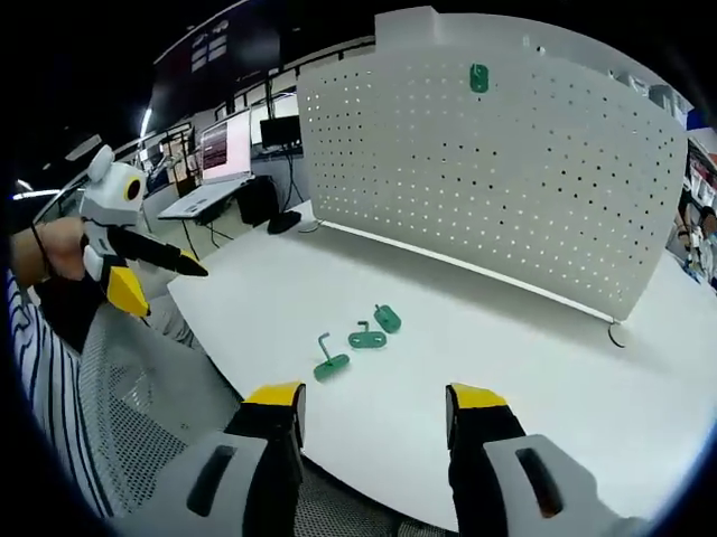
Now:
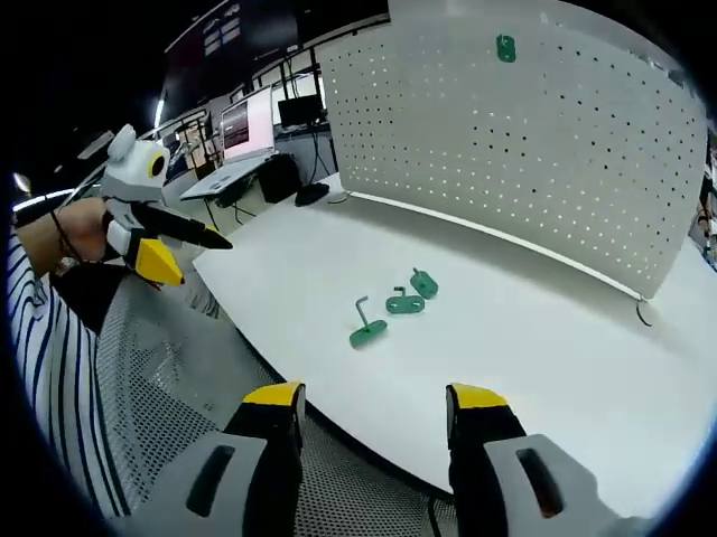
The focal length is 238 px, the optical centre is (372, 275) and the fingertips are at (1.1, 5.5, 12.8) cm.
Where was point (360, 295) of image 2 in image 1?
[322, 332]
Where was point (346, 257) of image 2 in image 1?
[313, 290]
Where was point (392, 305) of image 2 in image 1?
[355, 341]
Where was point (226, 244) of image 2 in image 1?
[202, 271]
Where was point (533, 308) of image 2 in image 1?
[498, 339]
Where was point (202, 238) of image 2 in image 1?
[177, 264]
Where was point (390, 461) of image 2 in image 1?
[354, 488]
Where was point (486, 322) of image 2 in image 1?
[449, 355]
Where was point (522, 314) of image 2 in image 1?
[486, 346]
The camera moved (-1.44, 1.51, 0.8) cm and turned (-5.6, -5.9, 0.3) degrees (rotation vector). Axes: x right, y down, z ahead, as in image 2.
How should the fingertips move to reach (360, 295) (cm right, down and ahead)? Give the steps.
Match in image 1: (322, 332)
Lens distortion: too large to triangulate
Depth by eye ≈ 30.8 cm
Right of the camera = (x - centre x) · depth / focal length = (360 - 372) · 30.8 / 238 = -1.6 cm
Down from the camera = (y - centre y) · depth / focal length = (295 - 275) · 30.8 / 238 = 2.6 cm
From the fingertips = (right, down, depth) - fingertips = (-1.6, 2.6, 30.8) - (1.1, 5.5, 12.8) = (-2.7, -2.9, 18.0) cm
Would the fingertips close on that exact spot? no
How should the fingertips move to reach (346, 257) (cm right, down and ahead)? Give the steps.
Match in image 1: (313, 290)
Lens distortion: small
Corrected for the turn = (313, 290) rotated by (5.6, 5.9, -0.3) degrees = (339, 267)
Shift in y = 267 - 257 = 10 px
Pixels from centre = 267 - 275 = -8 px
Depth = (focal length · move down - pixels from centre · move ahead) / shift = (238 · 1.51 - (-8) · 0.8) / 10 = (359.38 - (-6.4)) / 10 = 365.78 / 10 = 36.6 cm
Right of the camera = (x - centre x) · depth / focal length = (346 - 372) · 36.6 / 238 = -4.0 cm
Down from the camera = (y - centre y) · depth / focal length = (257 - 275) · 36.6 / 238 = -2.8 cm
From the fingertips = (right, down, depth) - fingertips = (-4.0, -2.8, 36.6) - (1.1, 5.5, 12.8) = (-5.1, -8.3, 23.8) cm
Would the fingertips close on that exact spot? no
